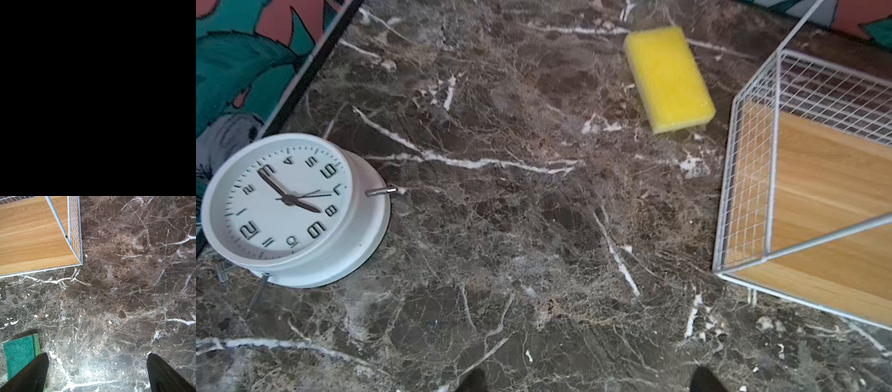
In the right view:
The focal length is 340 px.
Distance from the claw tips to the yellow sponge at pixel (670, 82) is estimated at 0.333 metres.
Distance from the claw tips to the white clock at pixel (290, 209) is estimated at 0.285 metres.
